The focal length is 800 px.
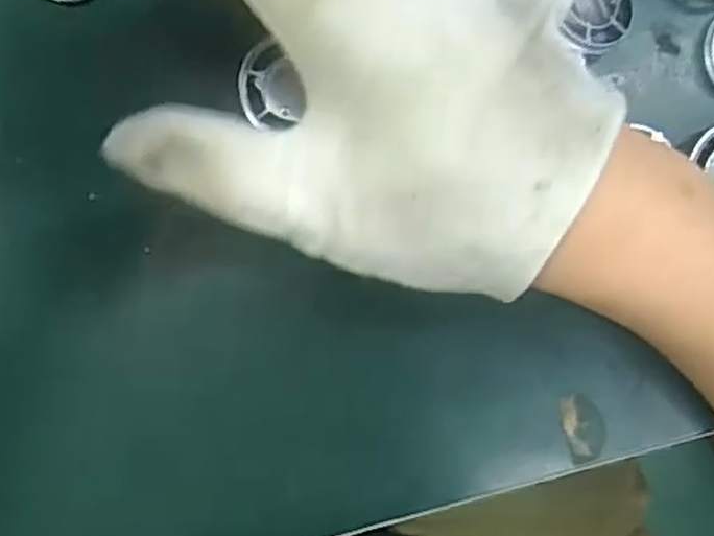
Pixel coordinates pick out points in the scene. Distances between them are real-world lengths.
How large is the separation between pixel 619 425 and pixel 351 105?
195 mm

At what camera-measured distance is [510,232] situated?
206mm

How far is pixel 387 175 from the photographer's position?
0.20 metres

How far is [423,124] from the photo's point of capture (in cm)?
19.5

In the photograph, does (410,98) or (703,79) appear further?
(703,79)

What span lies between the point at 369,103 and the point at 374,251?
3.8 centimetres

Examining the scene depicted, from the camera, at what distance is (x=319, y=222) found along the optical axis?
0.21 meters

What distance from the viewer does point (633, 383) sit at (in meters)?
0.31

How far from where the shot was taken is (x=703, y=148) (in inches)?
12.12

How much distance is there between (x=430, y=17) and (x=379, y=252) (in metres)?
0.06

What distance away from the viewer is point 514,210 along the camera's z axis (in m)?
0.20

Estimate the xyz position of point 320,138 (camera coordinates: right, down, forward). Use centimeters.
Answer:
(-0.9, -3.2, 20.4)

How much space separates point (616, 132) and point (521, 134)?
0.03 metres

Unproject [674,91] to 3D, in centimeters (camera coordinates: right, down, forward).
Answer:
(12.7, -7.0, 31.8)

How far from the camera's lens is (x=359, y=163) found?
0.657ft

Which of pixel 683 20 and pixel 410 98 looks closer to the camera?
pixel 410 98

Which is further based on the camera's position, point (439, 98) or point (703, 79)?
point (703, 79)

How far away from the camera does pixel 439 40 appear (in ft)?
0.63

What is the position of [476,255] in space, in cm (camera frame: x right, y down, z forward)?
(3.1, -0.3, 20.9)

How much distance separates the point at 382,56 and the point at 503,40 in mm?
33
